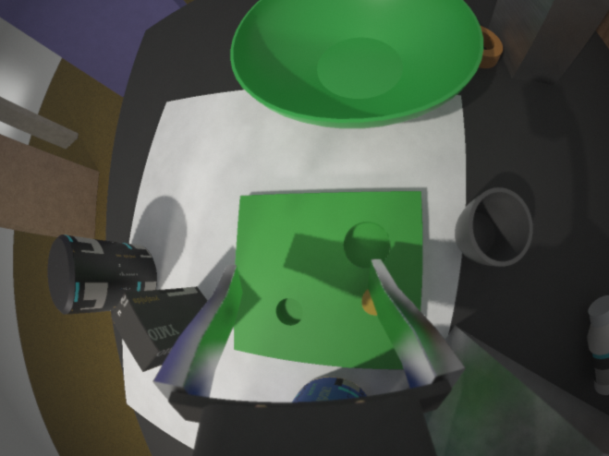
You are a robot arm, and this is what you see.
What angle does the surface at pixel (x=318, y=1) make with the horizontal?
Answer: 47°
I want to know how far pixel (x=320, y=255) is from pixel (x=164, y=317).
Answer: 5 in
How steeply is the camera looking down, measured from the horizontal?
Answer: 73°
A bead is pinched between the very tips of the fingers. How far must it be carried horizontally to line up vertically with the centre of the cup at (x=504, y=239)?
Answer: 5 in
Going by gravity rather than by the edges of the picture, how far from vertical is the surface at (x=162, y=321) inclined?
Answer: 0°
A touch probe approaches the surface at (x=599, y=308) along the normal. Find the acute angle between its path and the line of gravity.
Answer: 90°
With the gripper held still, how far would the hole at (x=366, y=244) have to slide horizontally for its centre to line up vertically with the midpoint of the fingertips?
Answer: 2 in
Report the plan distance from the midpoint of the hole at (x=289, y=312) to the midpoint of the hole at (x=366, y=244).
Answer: 3 in
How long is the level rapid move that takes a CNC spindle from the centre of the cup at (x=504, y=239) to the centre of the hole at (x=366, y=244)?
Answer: 4 in
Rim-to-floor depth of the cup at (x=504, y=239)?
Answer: 2 in
